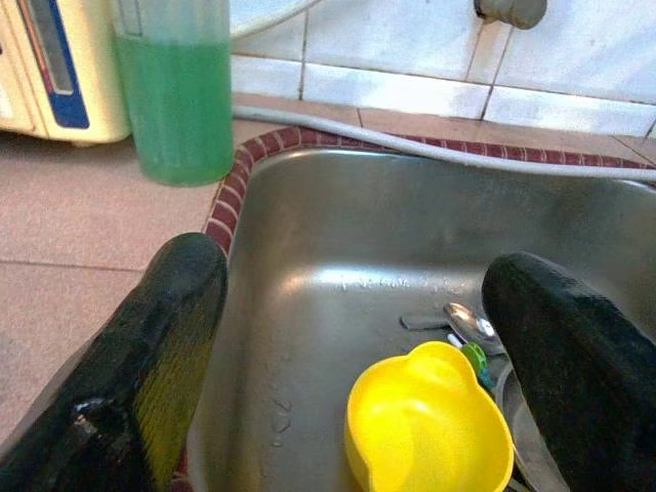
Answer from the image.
Q1. what is distance between point [367, 322] and the yellow cup at [425, 432]
[A] 7 centimetres [B] 12 centimetres [C] 21 centimetres [D] 4 centimetres
A1. B

Q2. Estimate the distance between the camera and point [369, 128].
[A] 9 centimetres [B] 18 centimetres [C] 37 centimetres [D] 4 centimetres
A2. C

Q3. The yellow cup at [425, 432] — depth?
[A] 14 centimetres [B] 29 centimetres
A3. B

Q4. Work out which of point [367, 322] and point [414, 461] is closer to the camera.
[A] point [414, 461] [B] point [367, 322]
A4. A

Q5. Point [109, 163] vs point [402, 250]: is the first one farther from the camera?
[A] No [B] Yes
A5. A

Q6. Which one is closer up, point [282, 53] or point [126, 197]?
[A] point [126, 197] [B] point [282, 53]
A6. A

Q7. Point [369, 128] is how far from point [109, 163]?
[A] 22 centimetres [B] 32 centimetres
A7. A

